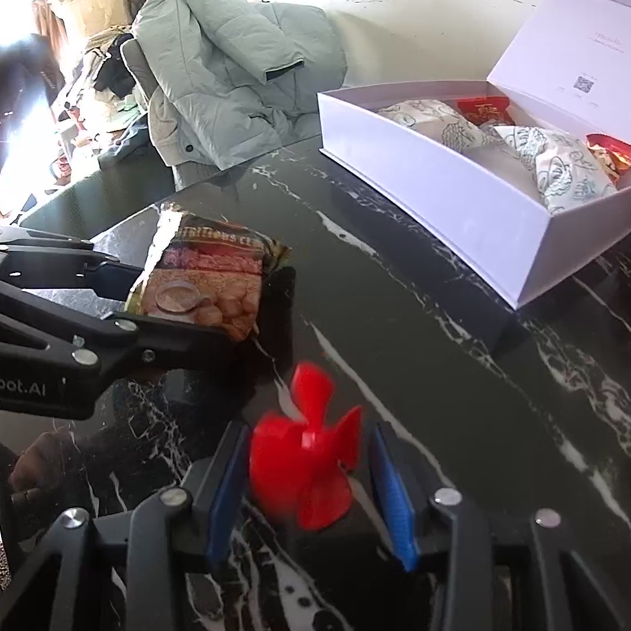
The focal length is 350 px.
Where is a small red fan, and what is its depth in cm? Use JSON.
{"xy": [298, 460], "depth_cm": 10.5}
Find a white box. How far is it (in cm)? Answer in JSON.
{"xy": [521, 245], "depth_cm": 13.7}
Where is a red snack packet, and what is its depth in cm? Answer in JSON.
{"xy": [480, 110], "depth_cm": 25.4}
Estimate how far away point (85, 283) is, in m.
0.148
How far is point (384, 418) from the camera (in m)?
0.137
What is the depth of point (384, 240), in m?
0.201
